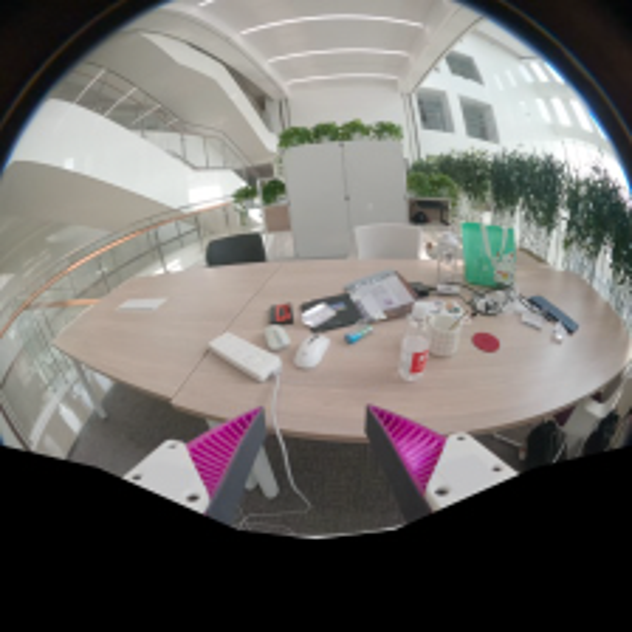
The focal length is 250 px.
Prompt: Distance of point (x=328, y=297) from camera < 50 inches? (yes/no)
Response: yes

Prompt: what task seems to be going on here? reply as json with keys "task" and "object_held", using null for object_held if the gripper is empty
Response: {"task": "approaching a cluttered table, maybe to pick up or tidy something", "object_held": null}

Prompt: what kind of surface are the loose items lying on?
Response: a light wood table

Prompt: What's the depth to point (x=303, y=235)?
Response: about 128.6 inches

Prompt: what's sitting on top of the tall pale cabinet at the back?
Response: leafy green plants

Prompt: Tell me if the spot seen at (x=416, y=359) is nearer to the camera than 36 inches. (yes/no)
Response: yes

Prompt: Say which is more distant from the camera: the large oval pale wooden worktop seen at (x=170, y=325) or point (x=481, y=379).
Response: the large oval pale wooden worktop seen at (x=170, y=325)

